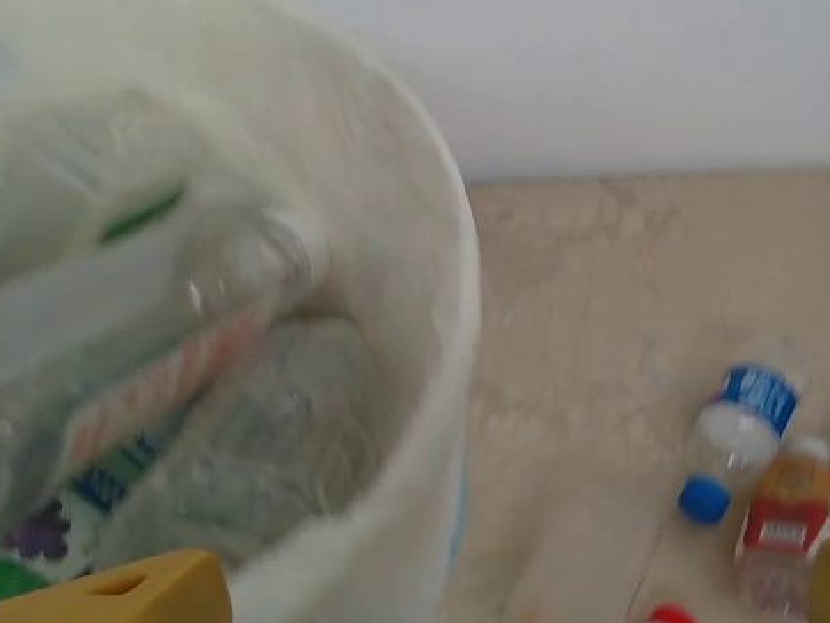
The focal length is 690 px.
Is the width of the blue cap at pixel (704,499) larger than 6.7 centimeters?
no

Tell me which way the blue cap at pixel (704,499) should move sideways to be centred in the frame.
left

